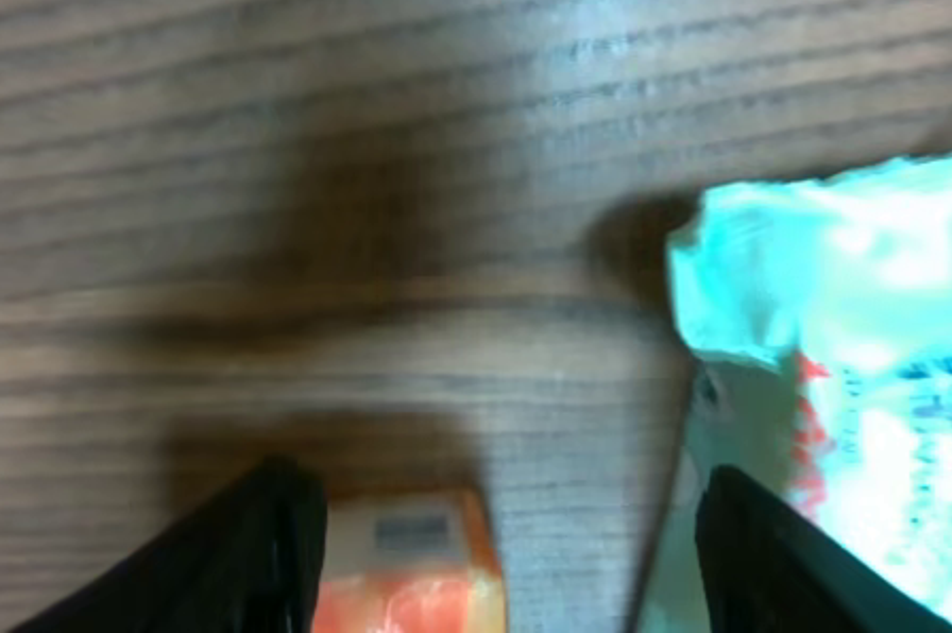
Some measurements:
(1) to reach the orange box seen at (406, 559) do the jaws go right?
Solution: No.
